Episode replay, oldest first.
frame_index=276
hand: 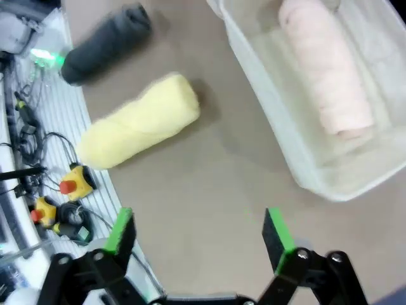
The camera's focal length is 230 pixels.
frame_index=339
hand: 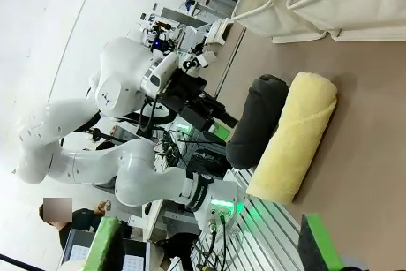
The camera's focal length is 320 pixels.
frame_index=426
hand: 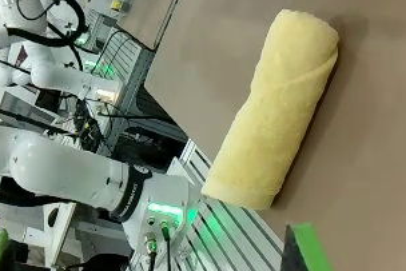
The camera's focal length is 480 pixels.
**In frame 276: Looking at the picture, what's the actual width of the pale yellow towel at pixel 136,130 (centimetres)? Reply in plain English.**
The breadth of the pale yellow towel at pixel 136,130 is about 8.0 cm.

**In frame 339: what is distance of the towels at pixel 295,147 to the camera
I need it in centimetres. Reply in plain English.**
Relative to the camera, the towels at pixel 295,147 sits at a depth of 48.5 cm.

